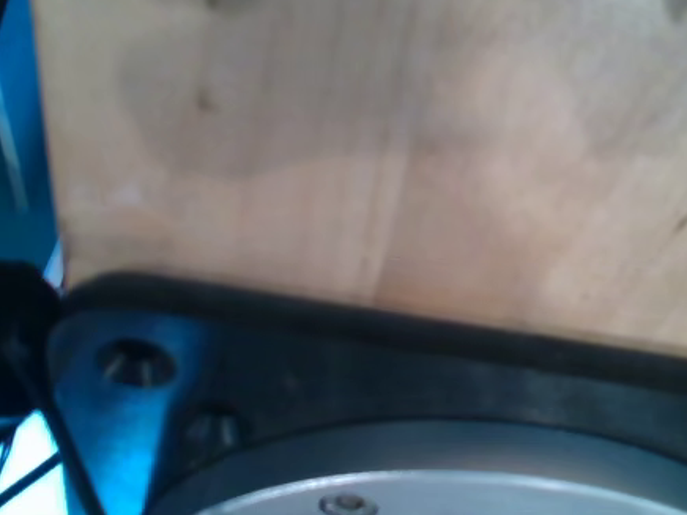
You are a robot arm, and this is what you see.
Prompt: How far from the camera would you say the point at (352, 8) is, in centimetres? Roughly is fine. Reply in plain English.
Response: Along the camera's viewing axis, the point at (352, 8) is 10 centimetres out.

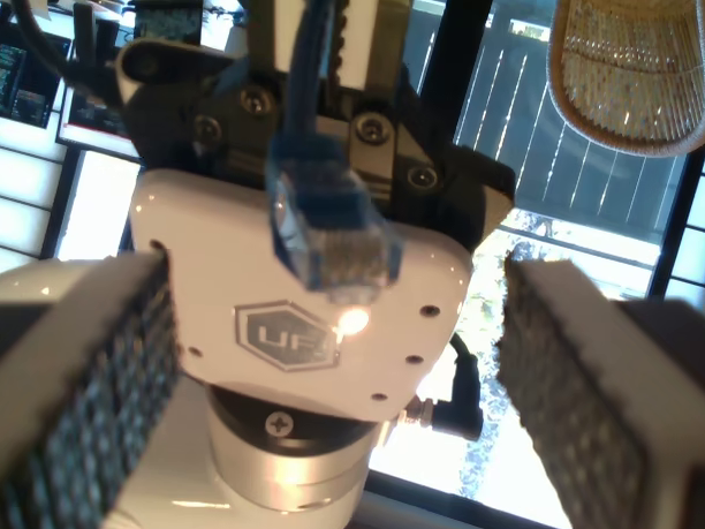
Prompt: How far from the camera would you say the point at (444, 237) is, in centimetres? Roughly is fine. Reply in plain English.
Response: Along the camera's viewing axis, the point at (444, 237) is 20 centimetres out.

